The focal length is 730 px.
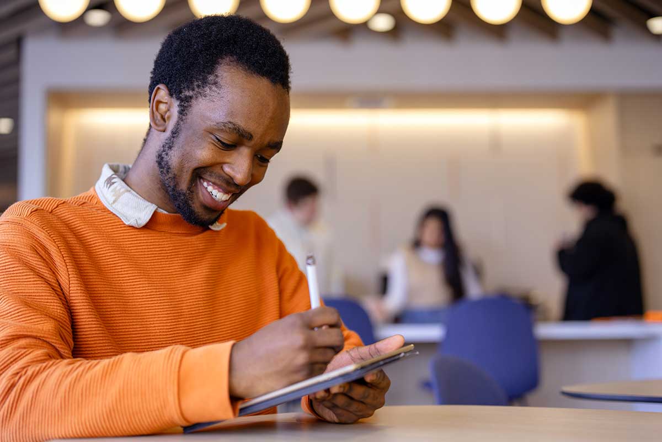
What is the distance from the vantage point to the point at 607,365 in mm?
3434

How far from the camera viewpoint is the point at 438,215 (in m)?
3.88

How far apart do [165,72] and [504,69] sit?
455 cm

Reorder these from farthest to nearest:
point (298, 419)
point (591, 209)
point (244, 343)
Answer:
point (591, 209) → point (298, 419) → point (244, 343)

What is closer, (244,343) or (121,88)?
(244,343)

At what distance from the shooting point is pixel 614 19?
5258 mm

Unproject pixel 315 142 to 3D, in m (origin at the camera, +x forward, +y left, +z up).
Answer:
(5.93, 0.12, 0.64)

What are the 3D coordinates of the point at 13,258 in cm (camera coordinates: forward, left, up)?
(93, 41, -5)

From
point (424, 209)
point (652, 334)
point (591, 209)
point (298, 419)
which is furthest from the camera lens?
point (424, 209)

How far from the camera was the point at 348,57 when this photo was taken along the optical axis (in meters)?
5.29

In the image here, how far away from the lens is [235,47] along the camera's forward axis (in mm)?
1085

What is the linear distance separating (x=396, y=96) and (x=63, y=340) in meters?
4.76

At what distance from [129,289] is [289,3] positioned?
2588mm

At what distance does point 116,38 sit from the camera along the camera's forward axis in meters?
5.20

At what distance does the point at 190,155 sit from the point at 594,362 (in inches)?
113

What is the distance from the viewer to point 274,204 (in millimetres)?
5816

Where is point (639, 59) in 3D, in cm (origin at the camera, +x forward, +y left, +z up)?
(540, -230, 120)

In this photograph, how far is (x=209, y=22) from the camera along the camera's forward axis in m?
1.15

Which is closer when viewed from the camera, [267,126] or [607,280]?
[267,126]

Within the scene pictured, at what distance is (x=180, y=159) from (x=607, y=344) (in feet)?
9.49

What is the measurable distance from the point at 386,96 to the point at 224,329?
179 inches

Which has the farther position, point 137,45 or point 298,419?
point 137,45

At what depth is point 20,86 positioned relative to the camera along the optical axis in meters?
5.41
